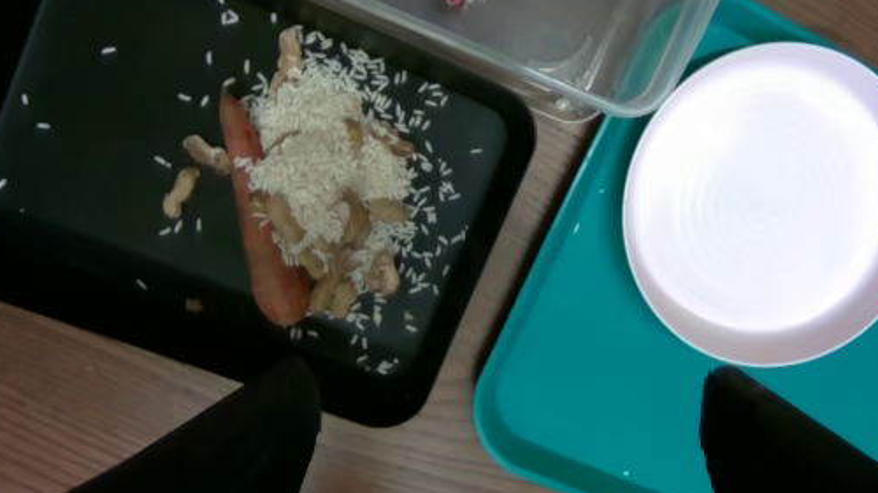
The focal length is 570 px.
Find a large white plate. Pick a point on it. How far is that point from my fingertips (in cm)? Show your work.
Where the fingertips would meet: pixel (506, 389), depth ≈ 9.5 cm
Large white plate: pixel (778, 186), depth ≈ 34.0 cm
Forward = object depth − fingertip depth = 34.0 − 9.5 = 24.5 cm
Right of the fingertips ≈ 16.0 cm
Down from the fingertips ≈ -3.4 cm
Distance = √(forward² + right² + down²) = √(24.5² + 16.0² + (-3.4)²) = 29.5 cm
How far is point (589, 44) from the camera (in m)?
0.32
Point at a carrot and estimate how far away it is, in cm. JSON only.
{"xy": [278, 281], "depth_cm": 29.2}
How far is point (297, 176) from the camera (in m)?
0.29
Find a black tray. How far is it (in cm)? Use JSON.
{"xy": [48, 4], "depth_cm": 28.9}
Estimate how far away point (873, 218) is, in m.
0.34
